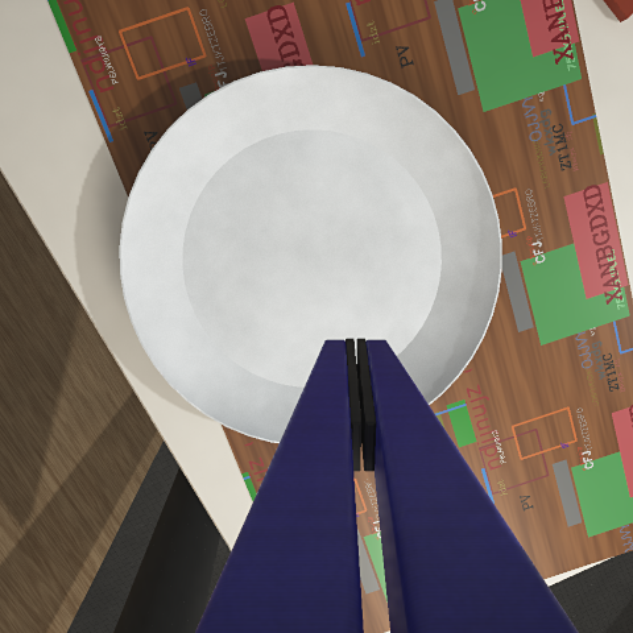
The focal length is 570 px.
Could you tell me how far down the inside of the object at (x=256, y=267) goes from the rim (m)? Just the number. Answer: 0.023
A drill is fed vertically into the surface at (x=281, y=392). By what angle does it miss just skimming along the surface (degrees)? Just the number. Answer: 61
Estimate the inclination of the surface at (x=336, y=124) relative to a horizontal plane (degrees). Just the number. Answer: 29
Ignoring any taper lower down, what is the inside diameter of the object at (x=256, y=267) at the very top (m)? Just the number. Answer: 0.242
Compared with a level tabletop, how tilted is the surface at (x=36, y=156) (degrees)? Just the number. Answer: 0
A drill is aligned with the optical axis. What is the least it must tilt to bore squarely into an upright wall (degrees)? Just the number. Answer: 77
